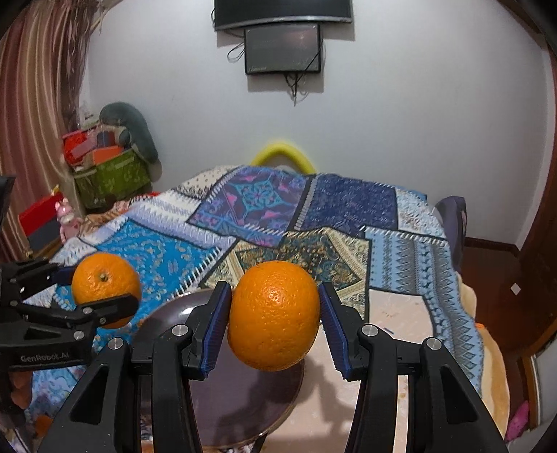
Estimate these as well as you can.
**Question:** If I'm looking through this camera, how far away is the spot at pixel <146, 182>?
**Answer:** 143.0 cm

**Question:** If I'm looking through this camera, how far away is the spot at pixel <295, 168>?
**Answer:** 124.9 cm

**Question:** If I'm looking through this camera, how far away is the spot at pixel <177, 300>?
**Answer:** 25.2 cm

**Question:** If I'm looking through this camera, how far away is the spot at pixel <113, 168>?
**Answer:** 110.2 cm

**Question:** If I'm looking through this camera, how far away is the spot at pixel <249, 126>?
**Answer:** 118.2 cm

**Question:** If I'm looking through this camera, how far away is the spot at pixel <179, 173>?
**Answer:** 143.2 cm

